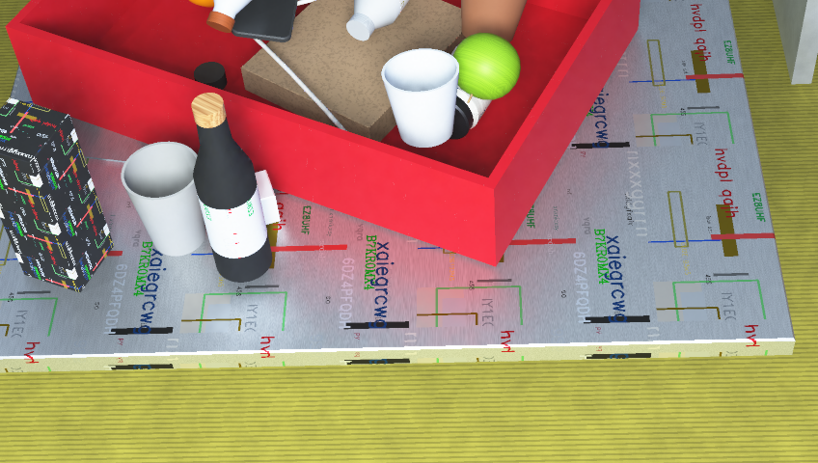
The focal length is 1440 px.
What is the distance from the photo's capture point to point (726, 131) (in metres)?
1.594

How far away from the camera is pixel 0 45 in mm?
2975

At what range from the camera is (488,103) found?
1.597 m

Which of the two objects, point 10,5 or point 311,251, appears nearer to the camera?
point 311,251

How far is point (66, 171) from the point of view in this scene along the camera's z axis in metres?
1.411

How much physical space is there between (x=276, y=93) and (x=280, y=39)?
6.1cm

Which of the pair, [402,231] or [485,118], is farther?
[485,118]

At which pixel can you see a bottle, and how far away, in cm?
[229,196], 139.6 cm

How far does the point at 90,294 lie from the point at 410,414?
0.920 metres

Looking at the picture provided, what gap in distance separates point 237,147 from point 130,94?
0.244 metres

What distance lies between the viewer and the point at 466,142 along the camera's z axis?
1.601 meters

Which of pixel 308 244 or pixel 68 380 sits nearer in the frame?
pixel 308 244

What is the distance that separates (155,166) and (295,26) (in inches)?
11.20

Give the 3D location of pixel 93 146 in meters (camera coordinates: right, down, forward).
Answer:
(-0.360, -0.097, 1.638)

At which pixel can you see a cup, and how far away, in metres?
(171, 213), 1.462 metres

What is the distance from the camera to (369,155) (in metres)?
1.452

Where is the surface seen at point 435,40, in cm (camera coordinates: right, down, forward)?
(3.1, -22.0, 165.9)

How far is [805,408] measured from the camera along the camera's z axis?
7.498ft

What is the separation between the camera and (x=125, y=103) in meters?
1.596
